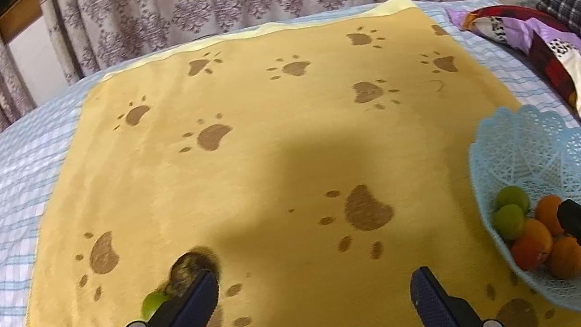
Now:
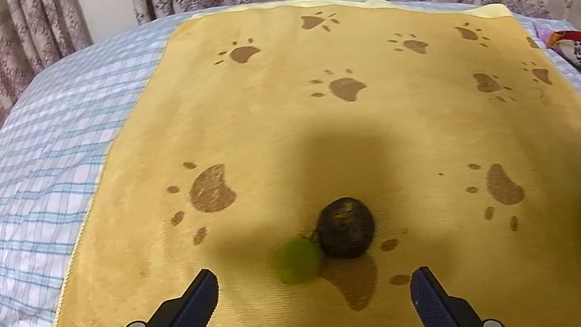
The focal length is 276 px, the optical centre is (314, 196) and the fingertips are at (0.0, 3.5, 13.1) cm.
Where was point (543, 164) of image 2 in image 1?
[427, 171]
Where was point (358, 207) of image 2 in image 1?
[197, 260]
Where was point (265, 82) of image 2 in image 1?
[148, 143]
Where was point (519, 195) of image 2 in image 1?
[386, 216]
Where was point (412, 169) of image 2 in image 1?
[261, 210]
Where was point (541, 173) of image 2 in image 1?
[423, 183]
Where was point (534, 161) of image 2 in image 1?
[414, 171]
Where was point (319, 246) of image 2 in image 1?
[171, 297]
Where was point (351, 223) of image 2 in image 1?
[187, 277]
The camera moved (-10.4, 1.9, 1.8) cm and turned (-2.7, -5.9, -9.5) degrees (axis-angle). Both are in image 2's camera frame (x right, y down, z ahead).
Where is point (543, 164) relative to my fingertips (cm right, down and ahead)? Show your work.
Same point in image 1: (427, 171)
Lens distortion: too large to triangulate
Depth ≈ 21.5 cm
Right of the camera ≈ 24.2 cm
Down from the camera ≈ -3.4 cm
Offset = (right, down, depth) - fingertips = (24.2, -3.4, 21.5) - (0.0, 3.5, 13.1) = (24.2, -6.9, 8.4) cm
Between the fingers? no
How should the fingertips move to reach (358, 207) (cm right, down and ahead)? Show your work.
Same point in image 1: (197, 260)
Lens distortion: too large to triangulate
Depth ≈ 18.2 cm
Right of the camera = (x - centre x) * depth / focal length = (358 - 314) * 18.2 / 276 = 2.9 cm
Down from the camera = (y - centre y) * depth / focal length = (207 - 196) * 18.2 / 276 = 0.7 cm
Offset = (right, down, depth) - fingertips = (2.9, 0.7, 18.2) - (0.0, 3.5, 13.1) = (2.9, -2.8, 5.1) cm
Between the fingers? no
